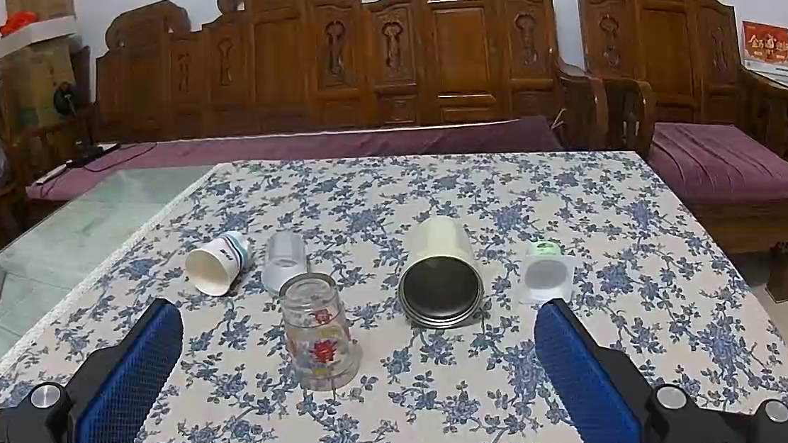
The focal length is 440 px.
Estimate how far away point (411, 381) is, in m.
0.39
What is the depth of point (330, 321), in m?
0.37
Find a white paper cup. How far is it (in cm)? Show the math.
Position in the image: (212, 266)
Endpoints: (207, 243), (231, 283)
Span in the image = √((231 − 207)² + (283 − 243)²) = 47 px
Real span ≈ 6.1 cm
Depth = focal length × real span / span in the image = 440 × 6.1 / 47 = 57.1 cm
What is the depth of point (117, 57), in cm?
187.4
